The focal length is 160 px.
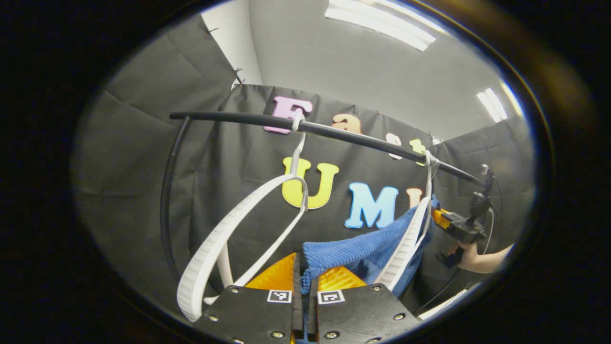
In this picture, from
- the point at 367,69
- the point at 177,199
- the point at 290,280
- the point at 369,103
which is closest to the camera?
the point at 290,280

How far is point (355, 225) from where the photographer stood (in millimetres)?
820

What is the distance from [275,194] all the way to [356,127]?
0.775 m

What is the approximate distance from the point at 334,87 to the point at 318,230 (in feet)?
9.437

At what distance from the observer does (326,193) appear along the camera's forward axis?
88.0 centimetres

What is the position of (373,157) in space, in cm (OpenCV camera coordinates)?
(48.1, -14.0, 98.9)

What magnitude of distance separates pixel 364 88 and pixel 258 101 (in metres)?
2.259

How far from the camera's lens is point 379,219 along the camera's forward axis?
0.852m

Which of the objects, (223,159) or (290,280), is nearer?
(290,280)

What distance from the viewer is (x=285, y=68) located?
2.171m

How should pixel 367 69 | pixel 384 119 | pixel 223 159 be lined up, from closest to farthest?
pixel 223 159 → pixel 384 119 → pixel 367 69

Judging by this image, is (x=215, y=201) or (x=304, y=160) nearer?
(x=215, y=201)

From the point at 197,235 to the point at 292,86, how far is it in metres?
3.296

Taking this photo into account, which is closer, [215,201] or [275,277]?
[275,277]

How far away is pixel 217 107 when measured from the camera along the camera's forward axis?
84.7cm

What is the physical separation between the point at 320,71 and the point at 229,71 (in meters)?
1.875

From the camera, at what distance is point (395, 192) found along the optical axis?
917 millimetres

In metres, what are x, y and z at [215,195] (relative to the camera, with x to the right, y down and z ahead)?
(-0.500, 0.126, 0.729)

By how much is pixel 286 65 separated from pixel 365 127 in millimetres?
2276

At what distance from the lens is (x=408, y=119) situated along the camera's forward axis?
2.613 meters

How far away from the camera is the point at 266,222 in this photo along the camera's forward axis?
756 millimetres

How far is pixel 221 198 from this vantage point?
73.6cm

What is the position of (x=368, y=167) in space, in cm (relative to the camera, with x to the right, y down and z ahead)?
(42.6, -5.7, 96.3)
